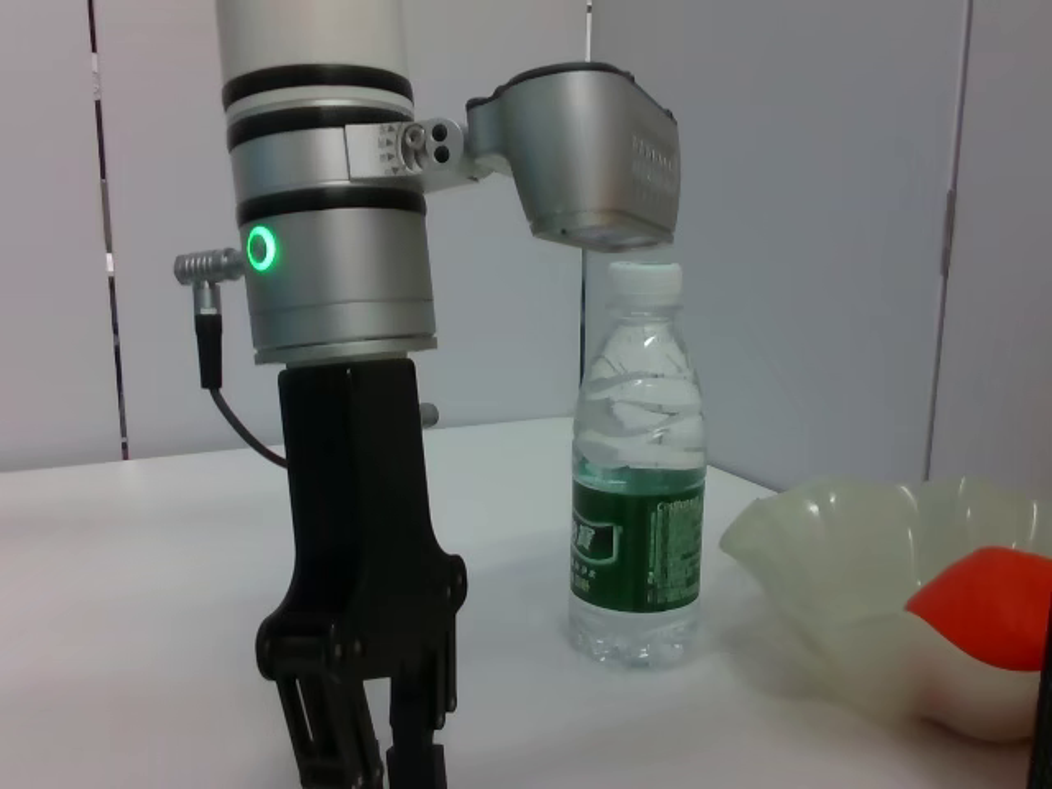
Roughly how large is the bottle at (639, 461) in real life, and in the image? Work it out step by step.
Actual size ≈ 17.6 cm
Endpoints: (636, 665), (642, 264)
Size in the image = √((642 - 636)² + (665 - 264)²) = 401 px
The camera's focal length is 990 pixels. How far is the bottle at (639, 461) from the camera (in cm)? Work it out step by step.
Depth = focal length × actual size / size in the image = 990 × 17.6 / 401 = 43.5 cm
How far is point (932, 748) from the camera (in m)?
0.39
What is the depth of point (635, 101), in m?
0.26
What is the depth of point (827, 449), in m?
0.67
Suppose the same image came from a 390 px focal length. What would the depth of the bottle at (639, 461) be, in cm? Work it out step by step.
Depth = focal length × actual size / size in the image = 390 × 17.6 / 401 = 17.1 cm
